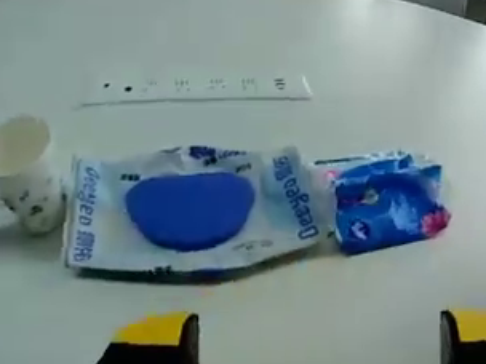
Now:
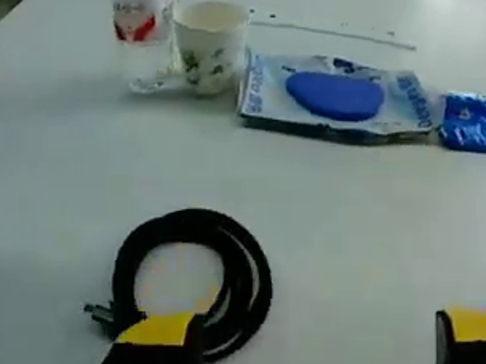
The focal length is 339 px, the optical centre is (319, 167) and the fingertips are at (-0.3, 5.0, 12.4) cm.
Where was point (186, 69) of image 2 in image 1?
[9, 209]
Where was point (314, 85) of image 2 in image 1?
[159, 200]
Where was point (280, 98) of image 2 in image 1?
[118, 227]
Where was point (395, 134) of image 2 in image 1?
[265, 261]
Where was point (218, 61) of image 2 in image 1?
[31, 202]
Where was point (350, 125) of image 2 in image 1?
[204, 257]
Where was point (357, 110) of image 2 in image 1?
[213, 233]
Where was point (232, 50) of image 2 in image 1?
[41, 186]
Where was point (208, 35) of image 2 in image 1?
[6, 180]
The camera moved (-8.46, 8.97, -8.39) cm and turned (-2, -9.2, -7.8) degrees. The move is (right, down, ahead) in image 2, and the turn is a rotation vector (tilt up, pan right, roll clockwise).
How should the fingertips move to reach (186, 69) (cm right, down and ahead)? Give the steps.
Match in image 1: (9, 209)
Lens distortion: too large to triangulate
Depth by eye ≈ 30.2 cm
Right of the camera ≈ -13.0 cm
Down from the camera ≈ -9.5 cm
Offset = (right, down, depth) − fingertips = (-13.0, -9.5, 30.2) − (-0.3, 5.0, 12.4) = (-12.7, -14.5, 17.8) cm
Between the fingers? no
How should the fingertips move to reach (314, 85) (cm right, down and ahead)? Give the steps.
Match in image 1: (159, 200)
Lens distortion: too large to triangulate
Depth by eye ≈ 35.5 cm
Right of the camera ≈ -0.6 cm
Down from the camera ≈ -8.8 cm
Offset = (right, down, depth) − fingertips = (-0.6, -8.8, 35.5) − (-0.3, 5.0, 12.4) = (-0.3, -13.8, 23.1) cm
Between the fingers? no
